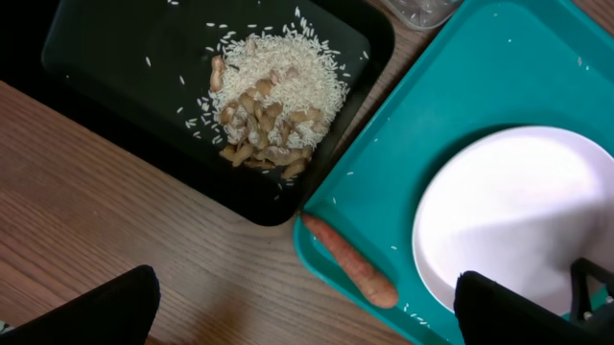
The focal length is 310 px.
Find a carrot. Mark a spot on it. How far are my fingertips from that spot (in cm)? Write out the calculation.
Where the fingertips would meet: pixel (304, 283), depth ≈ 9.5 cm
Carrot: pixel (378, 290), depth ≈ 27.8 cm
Forward = object depth − fingertip depth = 27.8 − 9.5 = 18.3 cm
Right of the fingertips ≈ 6.4 cm
Down from the fingertips ≈ 7.2 cm
Distance = √(forward² + right² + down²) = √(18.3² + 6.4² + 7.2²) = 20.7 cm
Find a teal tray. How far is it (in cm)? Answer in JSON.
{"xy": [497, 78], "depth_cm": 26.0}
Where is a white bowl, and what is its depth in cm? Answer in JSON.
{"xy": [514, 216], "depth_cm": 28.3}
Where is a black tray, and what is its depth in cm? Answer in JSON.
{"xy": [94, 80], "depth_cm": 27.0}
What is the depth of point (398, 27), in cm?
25.6
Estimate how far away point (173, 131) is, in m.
0.28
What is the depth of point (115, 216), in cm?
30.2
